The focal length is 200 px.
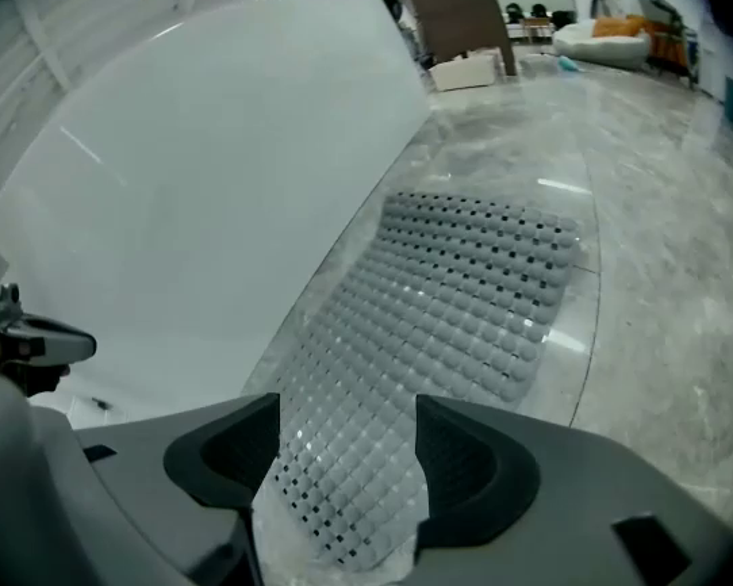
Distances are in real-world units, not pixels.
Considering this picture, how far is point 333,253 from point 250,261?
20.3 centimetres

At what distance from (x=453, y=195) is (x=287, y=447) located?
57.0cm

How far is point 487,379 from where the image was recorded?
239 millimetres

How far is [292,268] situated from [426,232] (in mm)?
302

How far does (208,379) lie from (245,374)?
8.4 cm

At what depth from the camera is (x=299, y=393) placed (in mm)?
340

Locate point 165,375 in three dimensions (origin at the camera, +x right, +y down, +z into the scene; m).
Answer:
(-0.381, 0.161, 0.270)

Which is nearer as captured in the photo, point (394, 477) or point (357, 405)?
point (394, 477)

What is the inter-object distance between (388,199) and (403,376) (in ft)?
1.275

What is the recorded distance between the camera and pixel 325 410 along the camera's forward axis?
30.5 centimetres

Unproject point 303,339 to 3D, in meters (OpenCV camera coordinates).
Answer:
(-0.128, 0.095, 0.403)

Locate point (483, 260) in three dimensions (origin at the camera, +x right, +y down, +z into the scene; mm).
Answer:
(195, -54, 320)

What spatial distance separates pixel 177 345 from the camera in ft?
0.935

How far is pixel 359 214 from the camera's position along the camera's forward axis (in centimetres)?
54.7

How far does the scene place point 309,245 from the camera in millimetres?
468

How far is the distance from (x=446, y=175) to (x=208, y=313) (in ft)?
2.075

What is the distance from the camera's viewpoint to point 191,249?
0.275 metres

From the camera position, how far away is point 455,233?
362mm

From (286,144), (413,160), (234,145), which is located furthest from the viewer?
(413,160)

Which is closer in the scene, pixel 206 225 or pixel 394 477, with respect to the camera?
pixel 394 477

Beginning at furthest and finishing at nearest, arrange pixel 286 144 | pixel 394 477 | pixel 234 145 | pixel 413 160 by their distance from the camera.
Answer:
1. pixel 413 160
2. pixel 286 144
3. pixel 234 145
4. pixel 394 477

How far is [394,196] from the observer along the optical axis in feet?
1.503

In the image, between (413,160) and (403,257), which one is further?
(413,160)
